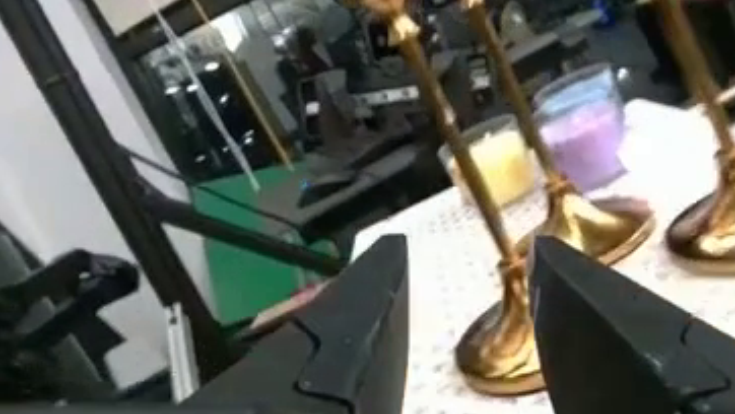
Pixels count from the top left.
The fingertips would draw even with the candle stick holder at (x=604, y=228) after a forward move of 147 mm.
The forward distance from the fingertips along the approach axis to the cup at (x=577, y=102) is 288 mm.
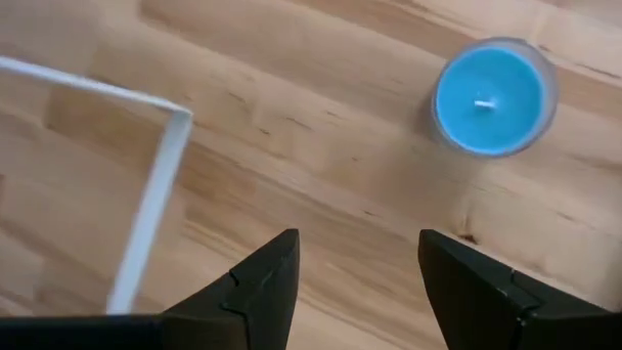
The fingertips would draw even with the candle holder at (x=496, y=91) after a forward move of 55 mm.
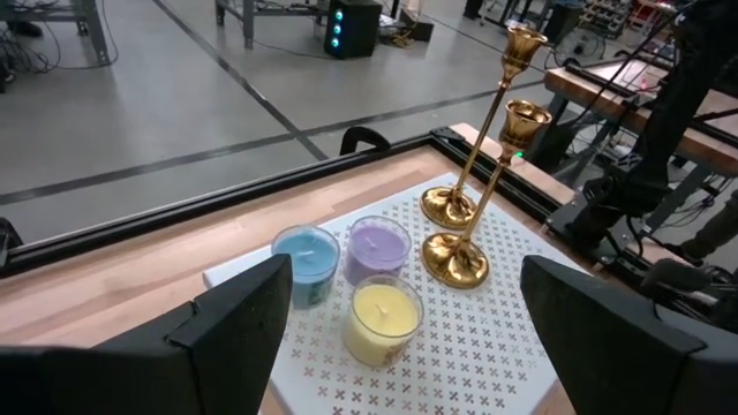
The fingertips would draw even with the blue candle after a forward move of 166 mm.
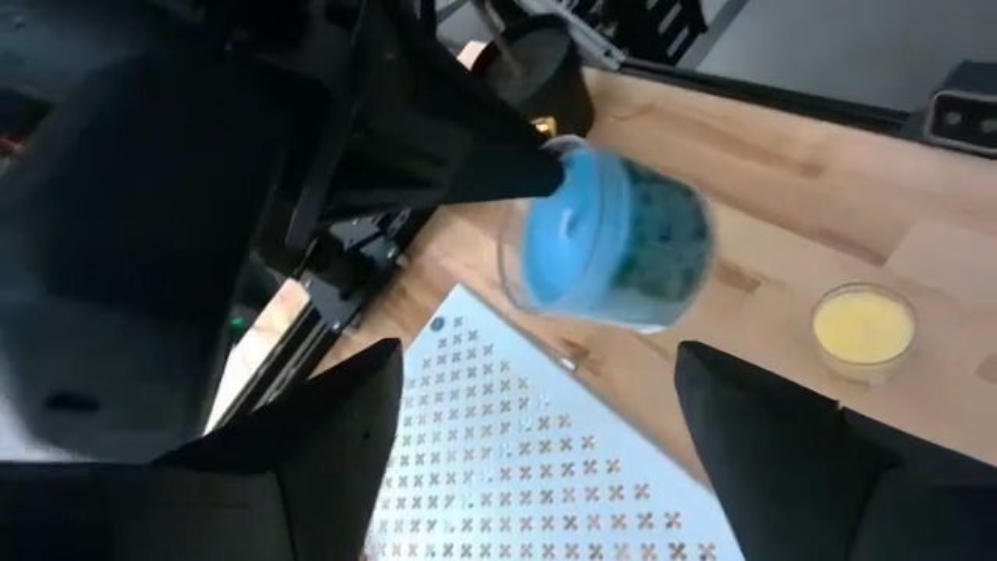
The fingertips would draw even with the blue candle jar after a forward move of 29 mm.
